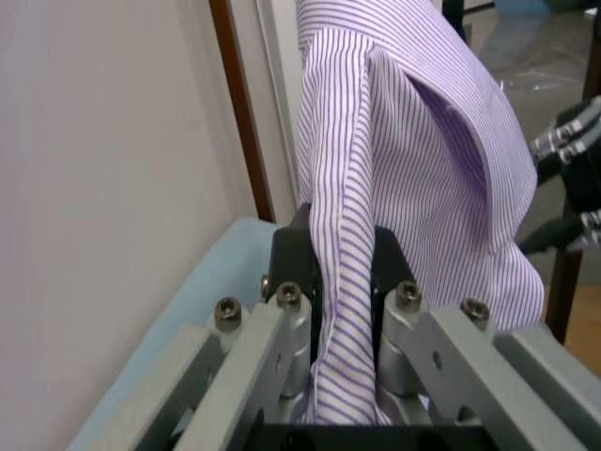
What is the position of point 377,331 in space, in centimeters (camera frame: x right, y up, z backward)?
(2.7, -2.6, -10.2)

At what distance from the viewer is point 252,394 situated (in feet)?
0.21

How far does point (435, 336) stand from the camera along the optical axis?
77 millimetres

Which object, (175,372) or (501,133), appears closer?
(175,372)

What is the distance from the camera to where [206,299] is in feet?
1.86

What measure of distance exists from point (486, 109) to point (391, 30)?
0.06m

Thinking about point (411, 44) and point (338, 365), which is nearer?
point (338, 365)

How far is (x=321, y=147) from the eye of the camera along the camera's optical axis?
0.12m

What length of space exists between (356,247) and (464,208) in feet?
0.29

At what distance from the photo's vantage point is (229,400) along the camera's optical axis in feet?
0.20

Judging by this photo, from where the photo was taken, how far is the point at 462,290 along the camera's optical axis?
0.17 meters

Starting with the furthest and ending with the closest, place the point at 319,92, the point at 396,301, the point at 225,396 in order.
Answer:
the point at 319,92 → the point at 396,301 → the point at 225,396

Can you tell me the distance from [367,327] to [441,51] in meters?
0.11

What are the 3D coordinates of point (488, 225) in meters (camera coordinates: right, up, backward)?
(0.099, 0.001, -0.157)

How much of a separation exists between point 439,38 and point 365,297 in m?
0.11

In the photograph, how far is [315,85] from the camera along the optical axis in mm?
133

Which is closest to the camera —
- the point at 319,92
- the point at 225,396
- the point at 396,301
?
the point at 225,396

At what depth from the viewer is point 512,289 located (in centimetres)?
16.5

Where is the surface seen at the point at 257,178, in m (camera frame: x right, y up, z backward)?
(-0.099, 0.090, -0.745)

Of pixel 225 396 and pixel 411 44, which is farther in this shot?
pixel 411 44

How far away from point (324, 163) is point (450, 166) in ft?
0.25

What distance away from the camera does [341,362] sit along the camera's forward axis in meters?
0.10
